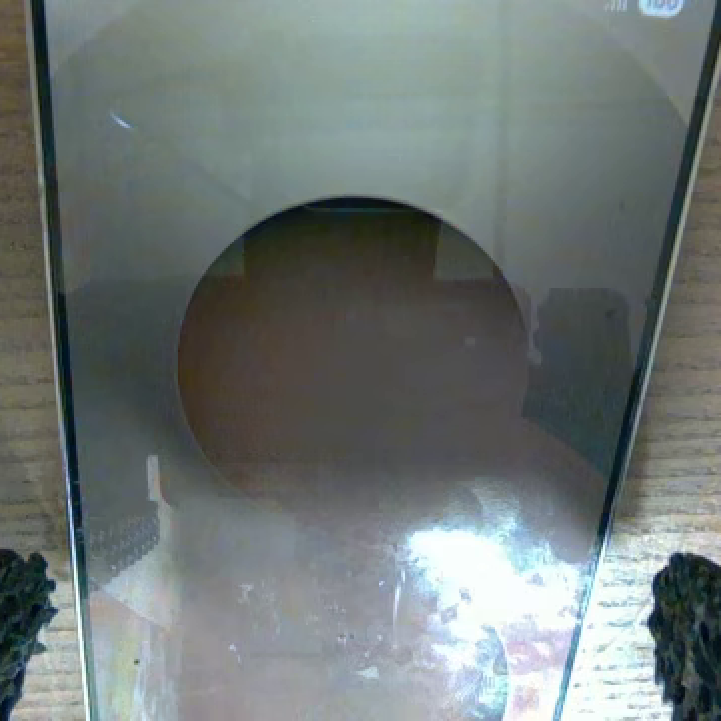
Input: The gripper tips — how far from the glossy slab near (367, 401)?
A: 0.5 inches
B: 1.1 inches
Output: B: 1.1 inches
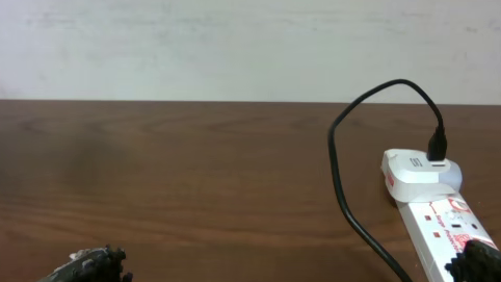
Input: The gripper tips — how far from the white plug near (416, 170)?
A: 10.8 inches
B: 22.2 inches
Output: A: 10.8 inches
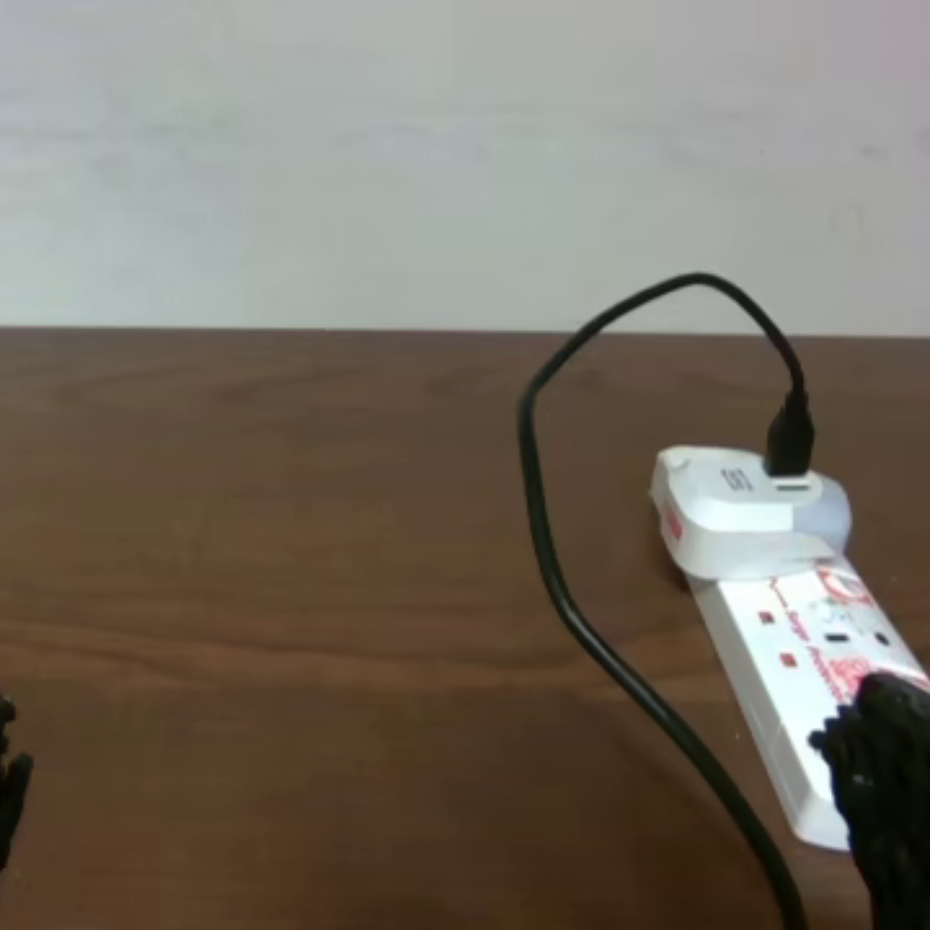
Input: The gripper tips — how far from the white adapter near (747, 505)?
A: 10.8 inches
B: 7.4 inches
Output: A: 10.8 inches
